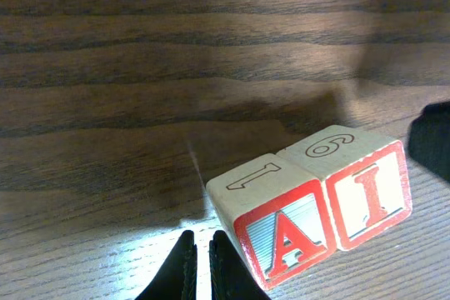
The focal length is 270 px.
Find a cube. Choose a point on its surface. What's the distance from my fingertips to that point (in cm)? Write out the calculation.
Where the fingertips would meet: at (198, 246), depth ≈ 9.5 cm
Cube: at (353, 157), depth ≈ 8.4 cm
Forward = object depth - fingertip depth = 8.4 - 9.5 = -1.1 cm
Right of the fingertips ≈ 4.8 cm
Down from the fingertips ≈ -3.1 cm
Straight-line distance = √(forward² + right² + down²) = √((-1.1)² + 4.8² + (-3.1)²) = 5.8 cm
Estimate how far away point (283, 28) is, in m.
0.10
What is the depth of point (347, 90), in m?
0.11
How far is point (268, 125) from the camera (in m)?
0.10
